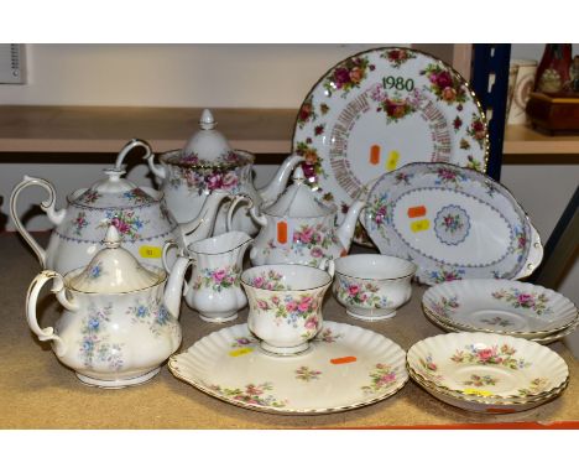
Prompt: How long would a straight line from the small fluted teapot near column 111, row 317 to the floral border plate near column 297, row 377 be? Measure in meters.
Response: 0.20

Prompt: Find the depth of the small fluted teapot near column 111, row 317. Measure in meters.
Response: 1.30

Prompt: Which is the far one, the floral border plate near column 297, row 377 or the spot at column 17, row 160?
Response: spot at column 17, row 160

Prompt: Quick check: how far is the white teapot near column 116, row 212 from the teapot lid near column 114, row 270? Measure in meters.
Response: 0.16

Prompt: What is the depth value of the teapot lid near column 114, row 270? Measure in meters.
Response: 1.31

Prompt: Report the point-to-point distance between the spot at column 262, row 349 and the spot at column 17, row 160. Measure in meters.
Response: 0.68

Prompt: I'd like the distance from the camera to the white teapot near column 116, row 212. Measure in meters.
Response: 1.46

